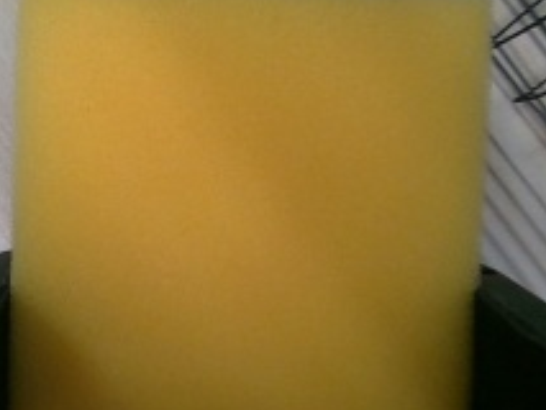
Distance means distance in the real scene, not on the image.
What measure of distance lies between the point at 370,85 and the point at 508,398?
0.152ft

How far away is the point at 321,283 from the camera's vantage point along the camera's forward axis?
81 millimetres

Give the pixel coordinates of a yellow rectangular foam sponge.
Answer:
[244, 267]

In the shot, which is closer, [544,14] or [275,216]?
[275,216]

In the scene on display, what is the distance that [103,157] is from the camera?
0.246 feet

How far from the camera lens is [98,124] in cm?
7.5

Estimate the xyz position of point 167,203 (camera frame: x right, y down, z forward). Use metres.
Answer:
(-0.015, 0.000, 0.077)

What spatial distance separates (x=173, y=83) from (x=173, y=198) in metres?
0.016

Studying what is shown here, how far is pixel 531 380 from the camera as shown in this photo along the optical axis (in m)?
0.075

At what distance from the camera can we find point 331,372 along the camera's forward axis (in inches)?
3.20

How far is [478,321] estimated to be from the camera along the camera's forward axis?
87 millimetres

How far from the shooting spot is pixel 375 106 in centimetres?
8.3

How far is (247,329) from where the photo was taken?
7.9cm

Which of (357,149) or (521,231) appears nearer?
(357,149)

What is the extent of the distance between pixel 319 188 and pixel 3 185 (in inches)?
3.01

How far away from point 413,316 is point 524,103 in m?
0.077

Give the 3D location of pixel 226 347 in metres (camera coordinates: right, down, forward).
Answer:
(-0.007, 0.020, 0.078)
